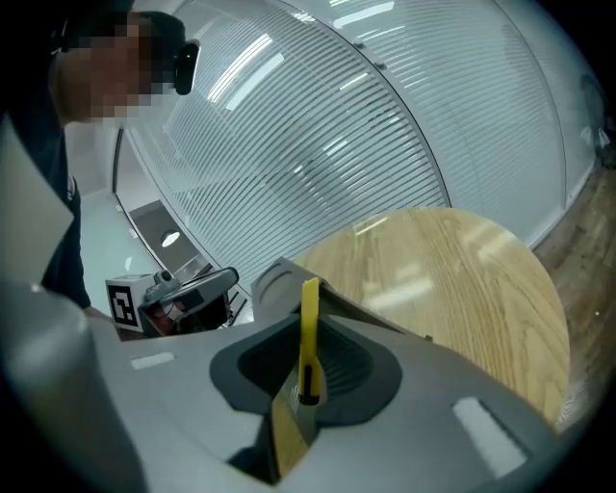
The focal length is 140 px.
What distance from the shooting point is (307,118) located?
383 mm

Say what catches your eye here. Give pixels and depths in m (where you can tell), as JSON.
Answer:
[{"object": "knife", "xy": [309, 322], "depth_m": 0.095}, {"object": "box", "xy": [278, 277]}]

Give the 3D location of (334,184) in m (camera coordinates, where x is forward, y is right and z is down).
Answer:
(0.469, 0.085, -0.203)

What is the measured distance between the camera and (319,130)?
0.395 m

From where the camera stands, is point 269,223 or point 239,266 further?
point 239,266

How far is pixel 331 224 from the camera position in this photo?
53.9 centimetres

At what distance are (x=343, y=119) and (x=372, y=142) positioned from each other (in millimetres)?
115

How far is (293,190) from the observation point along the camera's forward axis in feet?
1.669

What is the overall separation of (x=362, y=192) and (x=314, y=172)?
175mm

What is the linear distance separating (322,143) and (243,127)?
30.4cm

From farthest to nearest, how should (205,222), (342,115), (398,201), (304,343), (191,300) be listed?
1. (205,222)
2. (398,201)
3. (342,115)
4. (191,300)
5. (304,343)

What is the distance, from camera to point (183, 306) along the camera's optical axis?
0.132 m

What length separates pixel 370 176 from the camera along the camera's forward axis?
0.428 metres

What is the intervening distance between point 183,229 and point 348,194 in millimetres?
913

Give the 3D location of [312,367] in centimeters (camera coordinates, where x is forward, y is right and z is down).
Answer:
(8.5, 0.2, 8.7)

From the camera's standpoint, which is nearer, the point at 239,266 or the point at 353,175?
the point at 353,175

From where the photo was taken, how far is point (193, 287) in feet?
0.468

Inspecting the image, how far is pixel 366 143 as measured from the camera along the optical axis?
0.383 m
